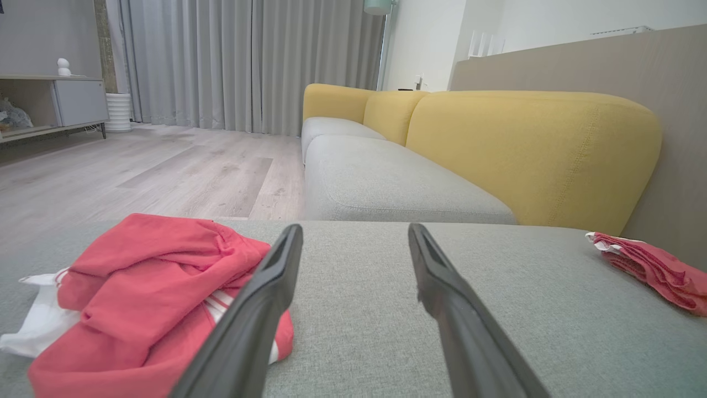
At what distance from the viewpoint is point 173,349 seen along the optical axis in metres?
0.180

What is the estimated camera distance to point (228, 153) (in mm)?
2277

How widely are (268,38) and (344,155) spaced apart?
2.886 metres

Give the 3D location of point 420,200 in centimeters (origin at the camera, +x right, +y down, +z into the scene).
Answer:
(17.4, -2.7, 70.4)

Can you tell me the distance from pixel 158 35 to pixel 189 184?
8.349 ft

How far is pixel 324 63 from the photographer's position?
129.65 inches

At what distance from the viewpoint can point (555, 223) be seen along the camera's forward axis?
72.4 centimetres

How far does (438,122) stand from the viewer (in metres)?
1.327

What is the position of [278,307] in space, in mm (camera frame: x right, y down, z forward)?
(-21, 26, 74)

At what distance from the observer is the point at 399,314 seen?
25.8 centimetres

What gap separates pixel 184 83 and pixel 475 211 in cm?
363.6

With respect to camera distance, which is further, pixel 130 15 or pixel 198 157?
pixel 130 15

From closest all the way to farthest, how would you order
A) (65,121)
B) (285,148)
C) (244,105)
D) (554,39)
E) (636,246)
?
(636,246), (554,39), (65,121), (285,148), (244,105)

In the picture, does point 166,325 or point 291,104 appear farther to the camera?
point 291,104

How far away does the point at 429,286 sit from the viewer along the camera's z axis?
0.276 ft

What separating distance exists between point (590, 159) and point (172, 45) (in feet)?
12.684

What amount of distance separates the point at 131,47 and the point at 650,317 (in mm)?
4261

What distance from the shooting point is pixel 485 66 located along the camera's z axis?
1475 millimetres

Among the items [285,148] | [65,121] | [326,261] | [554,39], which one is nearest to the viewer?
[326,261]

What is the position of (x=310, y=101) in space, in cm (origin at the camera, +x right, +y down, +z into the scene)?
(-43.5, -110.3, 270.8)

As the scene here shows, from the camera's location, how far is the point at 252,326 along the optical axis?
2.43 inches

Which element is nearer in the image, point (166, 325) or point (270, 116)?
point (166, 325)

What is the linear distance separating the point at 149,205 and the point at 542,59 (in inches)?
73.11
